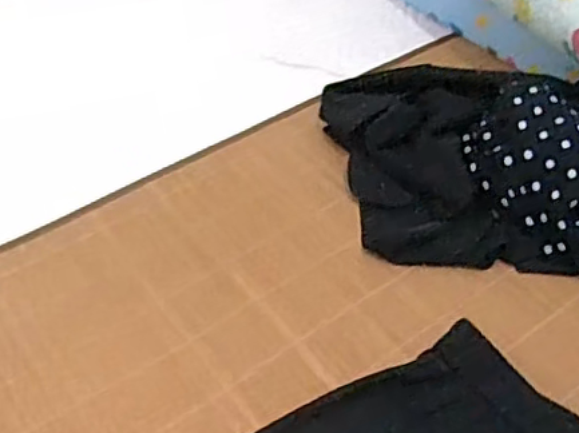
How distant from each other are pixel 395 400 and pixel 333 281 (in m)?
0.165

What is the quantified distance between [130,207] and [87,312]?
13.5 centimetres

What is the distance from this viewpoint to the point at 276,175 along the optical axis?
84.3 cm

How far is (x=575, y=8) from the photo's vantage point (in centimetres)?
75.8

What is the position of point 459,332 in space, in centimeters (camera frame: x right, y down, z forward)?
(13.7, 9.2, 61.4)

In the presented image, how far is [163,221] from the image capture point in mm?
813

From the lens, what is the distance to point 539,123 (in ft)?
2.374

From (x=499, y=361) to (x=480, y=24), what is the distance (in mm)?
542

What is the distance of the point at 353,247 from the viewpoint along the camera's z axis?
759 mm

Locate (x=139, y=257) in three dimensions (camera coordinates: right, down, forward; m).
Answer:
(-0.141, 0.039, 0.784)

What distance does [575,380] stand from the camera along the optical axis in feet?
2.095

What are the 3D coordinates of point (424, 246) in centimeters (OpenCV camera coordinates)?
(13.6, 3.0, 76.7)

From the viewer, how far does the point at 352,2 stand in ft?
3.635

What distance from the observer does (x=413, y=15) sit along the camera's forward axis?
1.079 meters

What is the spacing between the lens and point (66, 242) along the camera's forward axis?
0.810 m

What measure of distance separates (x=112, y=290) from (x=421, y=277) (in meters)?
0.290

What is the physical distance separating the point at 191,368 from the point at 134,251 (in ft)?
0.523
